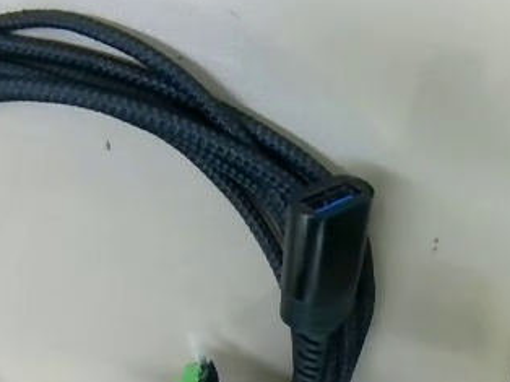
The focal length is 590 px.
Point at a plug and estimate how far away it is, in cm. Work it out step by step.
Location: (325, 259)
Edge pixels: (315, 342), (332, 175)
Apparent size = √((332 - 315)² + (342 - 175)²) = 168 px
Physical size ≈ 3.7 cm
Distance from the camera = focal length × physical size / apparent size = 590 × 3.7 / 168 = 13.0 cm
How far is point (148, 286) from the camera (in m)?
0.150
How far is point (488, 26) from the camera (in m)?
0.121
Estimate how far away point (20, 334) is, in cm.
15.9
